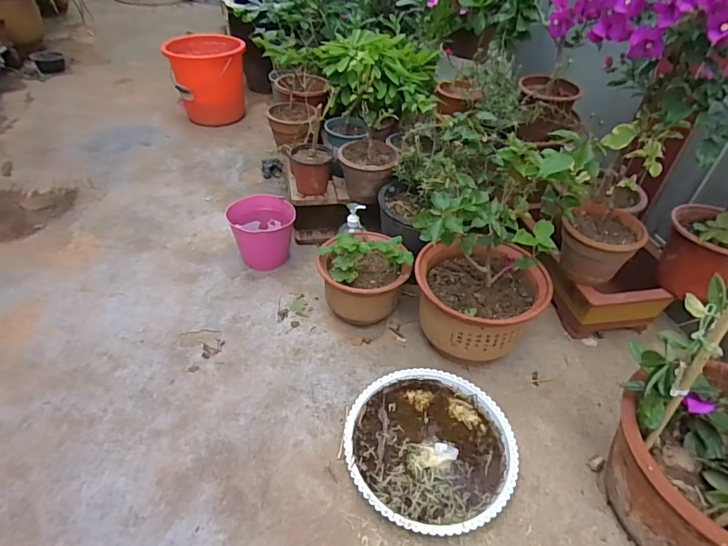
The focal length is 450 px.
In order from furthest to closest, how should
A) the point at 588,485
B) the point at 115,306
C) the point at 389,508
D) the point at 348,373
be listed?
the point at 115,306, the point at 348,373, the point at 588,485, the point at 389,508

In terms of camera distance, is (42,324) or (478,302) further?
(42,324)

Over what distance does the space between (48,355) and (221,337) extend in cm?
37.8

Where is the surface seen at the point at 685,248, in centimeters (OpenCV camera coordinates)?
(66.5, -5.1, 92.5)

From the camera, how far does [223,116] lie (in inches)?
79.48

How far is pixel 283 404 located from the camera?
940mm

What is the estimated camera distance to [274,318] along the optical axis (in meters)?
1.12

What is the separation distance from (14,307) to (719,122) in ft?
5.20

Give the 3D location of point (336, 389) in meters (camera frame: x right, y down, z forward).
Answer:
(-0.060, 0.253, 0.971)

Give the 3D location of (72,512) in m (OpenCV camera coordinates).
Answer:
(-0.509, 0.418, 0.779)

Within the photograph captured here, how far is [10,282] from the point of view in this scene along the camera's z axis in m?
1.20

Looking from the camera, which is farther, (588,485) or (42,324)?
(42,324)

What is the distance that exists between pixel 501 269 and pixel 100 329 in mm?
961

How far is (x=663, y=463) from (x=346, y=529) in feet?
1.72

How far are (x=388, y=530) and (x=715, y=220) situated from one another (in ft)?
2.86

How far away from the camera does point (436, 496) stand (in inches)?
31.27

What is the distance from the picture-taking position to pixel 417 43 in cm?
141.2

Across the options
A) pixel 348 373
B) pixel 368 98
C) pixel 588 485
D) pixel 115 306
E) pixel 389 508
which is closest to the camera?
pixel 389 508

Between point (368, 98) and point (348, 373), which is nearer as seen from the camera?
point (348, 373)

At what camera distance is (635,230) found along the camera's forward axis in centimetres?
96.2

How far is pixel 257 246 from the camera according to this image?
47.97 inches

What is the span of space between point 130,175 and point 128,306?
0.73 meters

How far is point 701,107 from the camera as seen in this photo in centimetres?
80.9
